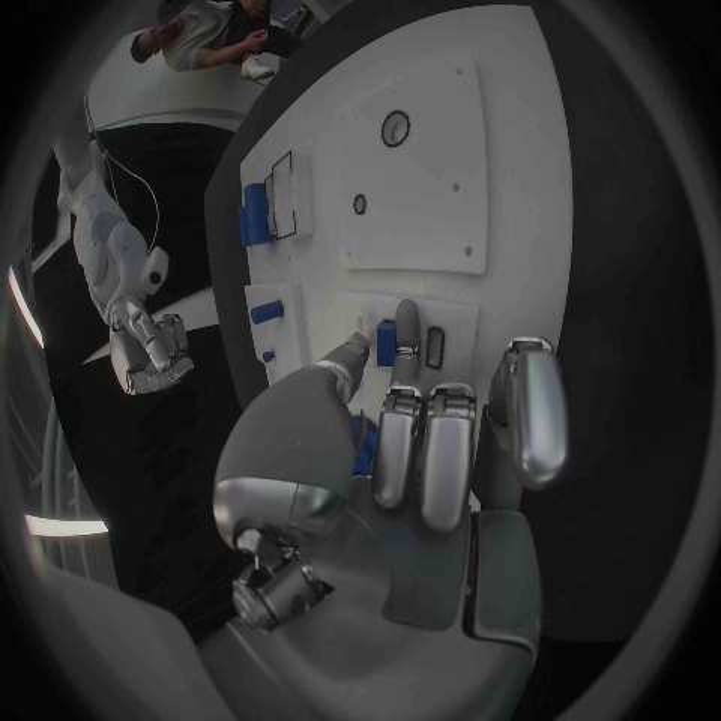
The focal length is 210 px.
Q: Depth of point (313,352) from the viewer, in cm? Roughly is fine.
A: It's roughly 24cm from the lens.
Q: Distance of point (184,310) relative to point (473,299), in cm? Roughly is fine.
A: They're about 183cm apart.
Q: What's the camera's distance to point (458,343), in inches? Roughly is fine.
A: I'd say 5in.
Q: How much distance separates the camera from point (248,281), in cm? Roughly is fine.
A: The depth is 33cm.
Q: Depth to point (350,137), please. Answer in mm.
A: It's about 121mm away.
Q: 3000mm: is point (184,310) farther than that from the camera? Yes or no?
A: no
